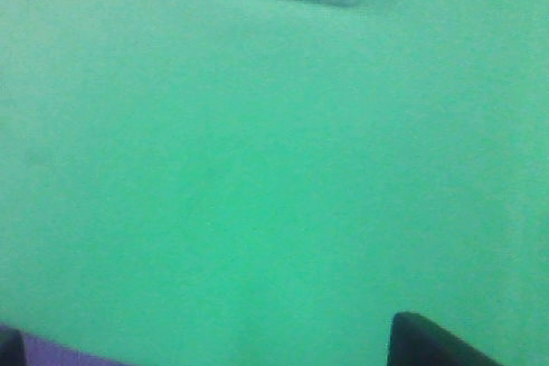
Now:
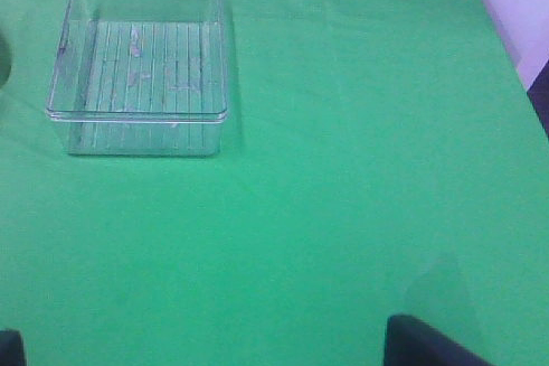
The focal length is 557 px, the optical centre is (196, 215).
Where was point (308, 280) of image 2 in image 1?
[435, 187]
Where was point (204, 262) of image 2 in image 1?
[314, 145]
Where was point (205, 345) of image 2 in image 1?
[298, 243]
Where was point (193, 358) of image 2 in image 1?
[283, 255]
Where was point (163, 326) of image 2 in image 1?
[256, 213]
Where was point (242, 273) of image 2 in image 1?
[357, 166]
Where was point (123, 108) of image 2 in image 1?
out of view
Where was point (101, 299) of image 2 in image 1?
[191, 169]
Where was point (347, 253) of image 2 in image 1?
[492, 162]
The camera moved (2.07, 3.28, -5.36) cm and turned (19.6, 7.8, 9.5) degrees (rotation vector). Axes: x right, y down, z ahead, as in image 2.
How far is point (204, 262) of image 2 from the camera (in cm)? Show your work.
In image 1: (314, 145)
Lens distortion: small
Without the rotation = (314, 145) rotated by (-19.6, -7.8, -9.5) degrees = (240, 324)
Disparity in y = 324 − 262 = 62 px
Pixels from centre = 324 − 215 = 109 px
Depth = (focal length × move down − pixels from centre × move ahead) / disparity = (557 × 3.28 − 109 × (-5.36)) / 62 = (1826.96 − (-584.24)) / 62 = 2411.2 / 62 = 38.9 cm
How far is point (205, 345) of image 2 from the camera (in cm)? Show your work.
In image 1: (298, 243)
Lens distortion: small
Without the rotation = (298, 243) rotated by (-19.6, -7.8, -9.5) degrees = (245, 430)
Disparity in y = 430 − 345 = 85 px
Pixels from centre = 430 − 215 = 215 px
Depth = (focal length × move down − pixels from centre × move ahead) / disparity = (557 × 3.28 − 215 × (-5.36)) / 85 = (1826.96 − (-1152.4)) / 85 = 2979.36 / 85 = 35.1 cm
